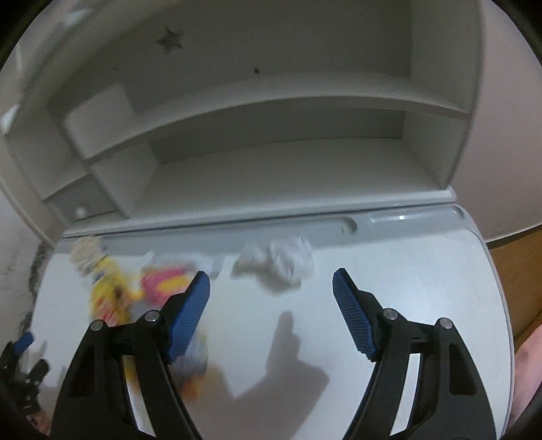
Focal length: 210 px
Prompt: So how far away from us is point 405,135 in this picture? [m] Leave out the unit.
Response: 0.290

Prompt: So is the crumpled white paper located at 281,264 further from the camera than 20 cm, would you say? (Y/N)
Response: N

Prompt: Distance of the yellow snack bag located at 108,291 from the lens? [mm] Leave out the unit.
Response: 140

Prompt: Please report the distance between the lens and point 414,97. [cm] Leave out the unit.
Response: 14.3

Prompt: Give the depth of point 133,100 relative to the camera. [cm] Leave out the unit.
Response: 25.9

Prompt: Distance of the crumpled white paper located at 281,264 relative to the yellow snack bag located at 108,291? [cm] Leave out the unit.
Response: 16.3

